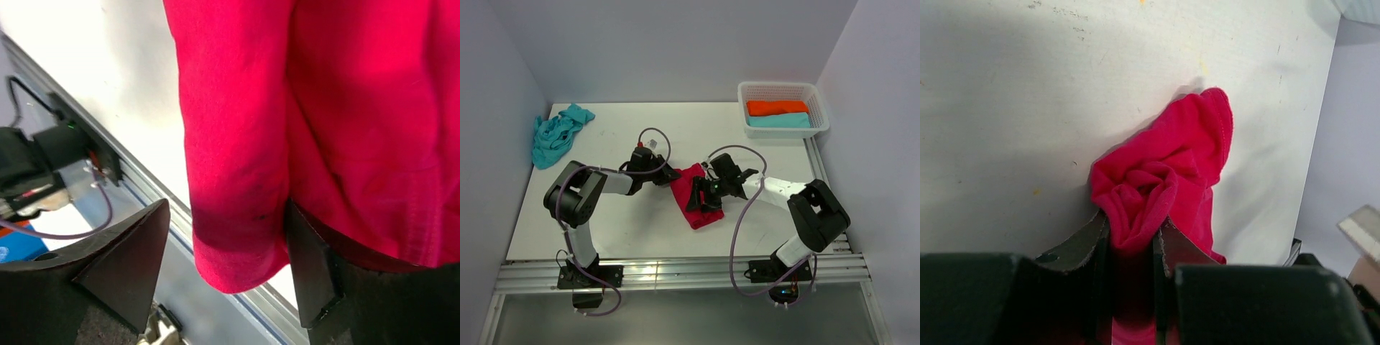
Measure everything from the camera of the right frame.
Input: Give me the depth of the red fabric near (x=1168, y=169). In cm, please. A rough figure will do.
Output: Maybe 15 cm.
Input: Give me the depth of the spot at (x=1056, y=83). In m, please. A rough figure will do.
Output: It's about 0.12 m away.
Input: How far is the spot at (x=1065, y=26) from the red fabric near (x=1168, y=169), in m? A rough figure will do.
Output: I'd say 0.08 m.
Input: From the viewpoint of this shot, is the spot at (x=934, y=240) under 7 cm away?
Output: No.
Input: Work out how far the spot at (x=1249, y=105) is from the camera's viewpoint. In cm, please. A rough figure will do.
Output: About 27 cm.
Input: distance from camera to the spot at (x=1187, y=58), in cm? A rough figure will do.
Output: I'd say 18 cm.
